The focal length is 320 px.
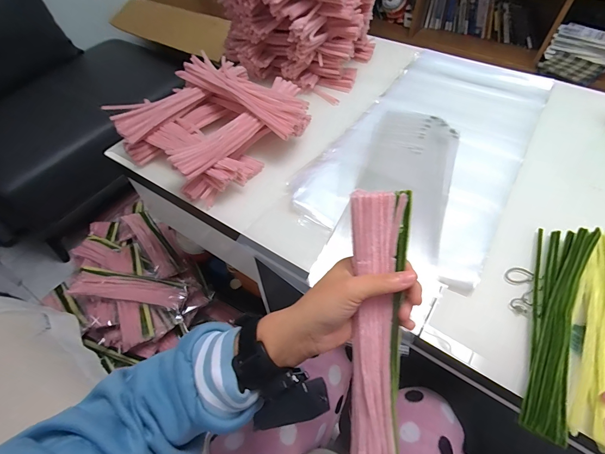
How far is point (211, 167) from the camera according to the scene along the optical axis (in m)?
0.542

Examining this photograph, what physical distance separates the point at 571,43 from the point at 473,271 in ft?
6.477

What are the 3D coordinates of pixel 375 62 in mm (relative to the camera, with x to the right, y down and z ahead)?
(202, -457, 881)

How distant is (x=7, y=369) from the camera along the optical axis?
61.7 centimetres

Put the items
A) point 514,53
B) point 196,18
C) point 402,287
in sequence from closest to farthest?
point 402,287 → point 196,18 → point 514,53

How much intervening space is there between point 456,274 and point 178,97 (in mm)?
628

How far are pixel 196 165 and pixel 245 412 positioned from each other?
1.233 feet

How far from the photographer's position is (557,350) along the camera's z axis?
0.375 meters

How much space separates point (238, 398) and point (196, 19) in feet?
4.741

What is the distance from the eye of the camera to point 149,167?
0.630 meters

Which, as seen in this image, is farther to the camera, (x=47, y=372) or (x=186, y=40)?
(x=186, y=40)

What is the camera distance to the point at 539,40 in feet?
6.330

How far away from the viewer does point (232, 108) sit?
0.684m

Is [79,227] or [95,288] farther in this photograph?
[79,227]

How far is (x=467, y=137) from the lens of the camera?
624mm

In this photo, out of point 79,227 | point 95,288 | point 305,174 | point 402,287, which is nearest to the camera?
point 402,287

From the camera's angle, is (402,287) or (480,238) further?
(480,238)

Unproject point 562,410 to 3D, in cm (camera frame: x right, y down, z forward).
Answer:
(28.3, 20.0, 34.5)

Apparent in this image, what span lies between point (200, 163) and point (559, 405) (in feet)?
1.875

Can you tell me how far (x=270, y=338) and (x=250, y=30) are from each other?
708mm

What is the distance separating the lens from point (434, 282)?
0.445 metres

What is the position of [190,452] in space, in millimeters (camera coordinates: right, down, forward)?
(-115, 230, 324)

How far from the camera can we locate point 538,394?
1.163 ft
